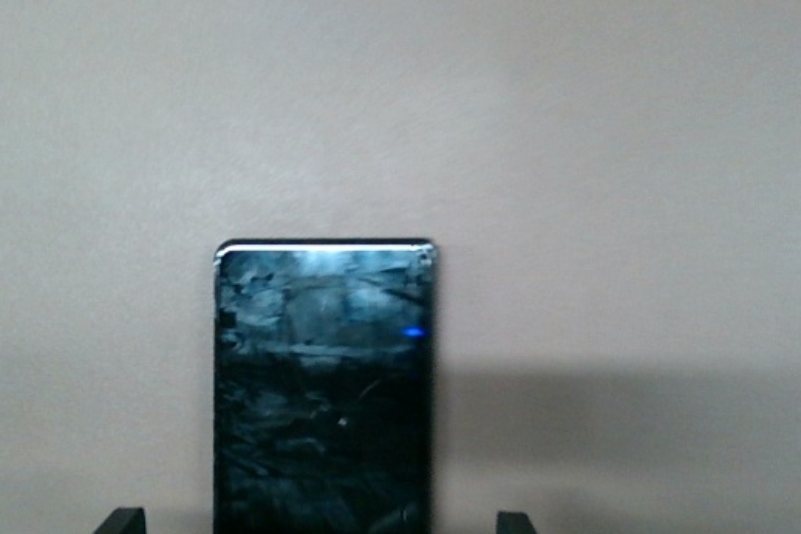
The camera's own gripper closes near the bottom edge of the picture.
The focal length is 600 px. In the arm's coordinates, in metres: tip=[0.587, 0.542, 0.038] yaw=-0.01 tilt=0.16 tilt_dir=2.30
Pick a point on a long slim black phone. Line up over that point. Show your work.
Long slim black phone: pixel (323, 448)
Spot straight below the gripper: (343, 489)
Offset right in the picture ≈ -0.006 m
Offset up in the picture ≈ 0.014 m
Picture right, in the arm's axes = (cos(yaw), sin(yaw)) = (cos(-0.01), sin(-0.01)) = (1.000, -0.010)
Picture up, in the arm's axes = (-sin(yaw), cos(yaw)) = (0.010, 1.000)
Move = offset right × picture right + offset up × picture up = -0.006 × (1.000, -0.010) + 0.014 × (0.010, 1.000) = (-0.006, 0.014) m
Target = tip + move = (0.587, 0.542) + (-0.006, 0.014) = (0.581, 0.556) m
Distance to move = √((-0.006)² + 0.014²) = 0.015 m
Lined up to begin with (within 0.02 m)? 0.015 < 0.02, so yes
